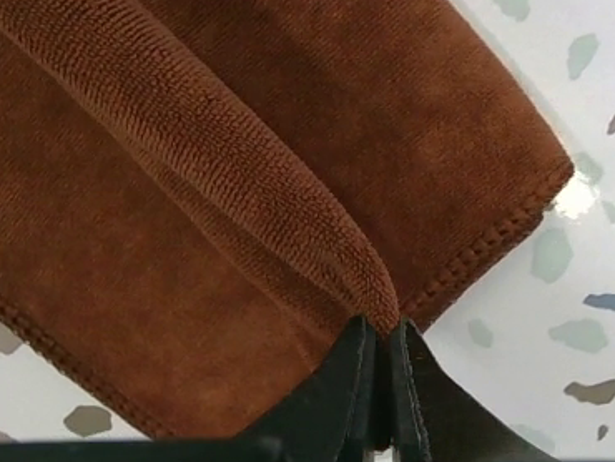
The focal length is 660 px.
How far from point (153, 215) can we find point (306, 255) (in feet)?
0.212

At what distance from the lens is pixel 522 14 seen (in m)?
0.188

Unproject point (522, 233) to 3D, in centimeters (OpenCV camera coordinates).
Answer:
(6.6, 0.1, 19.6)

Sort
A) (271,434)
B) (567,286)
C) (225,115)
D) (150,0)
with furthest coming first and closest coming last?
(567,286) → (150,0) → (225,115) → (271,434)

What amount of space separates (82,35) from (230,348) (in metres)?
0.102

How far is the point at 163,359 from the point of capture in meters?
0.217

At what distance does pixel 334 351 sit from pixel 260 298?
0.094 metres

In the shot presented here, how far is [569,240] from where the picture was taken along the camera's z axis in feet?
0.670

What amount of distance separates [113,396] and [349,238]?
111mm

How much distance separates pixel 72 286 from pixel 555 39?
166mm

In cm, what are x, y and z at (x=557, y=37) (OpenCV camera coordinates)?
(7.4, -5.8, 18.9)

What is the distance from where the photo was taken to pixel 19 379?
228 millimetres

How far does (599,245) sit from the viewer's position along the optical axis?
0.204 m

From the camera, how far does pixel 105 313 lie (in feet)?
0.700

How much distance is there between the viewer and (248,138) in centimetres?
16.1

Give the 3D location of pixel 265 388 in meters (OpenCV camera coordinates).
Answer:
(-0.014, 0.052, 0.219)

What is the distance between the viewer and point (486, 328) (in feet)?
0.701

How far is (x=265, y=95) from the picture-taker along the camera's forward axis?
192 mm

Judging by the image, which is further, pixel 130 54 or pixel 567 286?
pixel 567 286

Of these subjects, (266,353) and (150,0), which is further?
(266,353)

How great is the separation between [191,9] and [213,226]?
0.197ft

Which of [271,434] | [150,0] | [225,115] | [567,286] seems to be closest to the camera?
[271,434]
